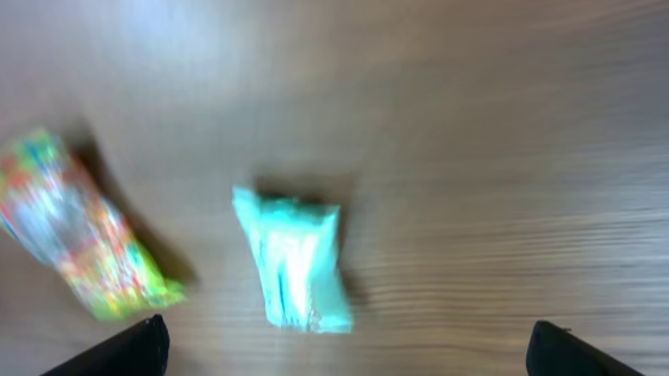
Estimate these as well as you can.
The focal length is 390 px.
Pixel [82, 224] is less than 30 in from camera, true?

Yes

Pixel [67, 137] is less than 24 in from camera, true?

Yes

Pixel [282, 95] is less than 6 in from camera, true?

No

